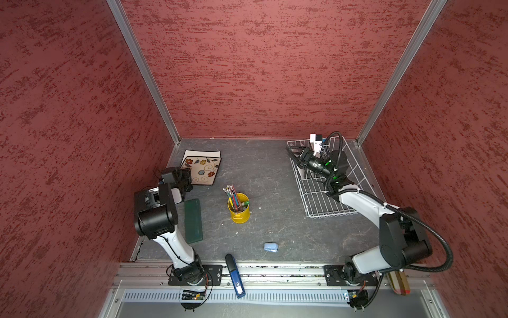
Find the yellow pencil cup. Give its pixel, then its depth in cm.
(241, 217), 82.7 cm
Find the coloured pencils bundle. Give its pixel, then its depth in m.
(236, 205), 0.842 m
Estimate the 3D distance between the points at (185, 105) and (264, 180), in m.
0.616
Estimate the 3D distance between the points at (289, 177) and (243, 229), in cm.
37.5
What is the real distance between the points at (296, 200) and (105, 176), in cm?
81.1
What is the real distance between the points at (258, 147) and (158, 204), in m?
0.740
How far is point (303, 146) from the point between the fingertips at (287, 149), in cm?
8.8
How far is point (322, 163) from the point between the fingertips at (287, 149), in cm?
15.0
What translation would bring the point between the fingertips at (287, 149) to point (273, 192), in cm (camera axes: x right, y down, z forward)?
-4.0, 21.5, 21.8
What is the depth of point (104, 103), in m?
0.691
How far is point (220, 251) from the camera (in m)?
0.812
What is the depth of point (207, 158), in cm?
111.1
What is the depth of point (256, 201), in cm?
96.7
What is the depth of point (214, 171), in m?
1.038
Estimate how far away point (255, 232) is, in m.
0.867
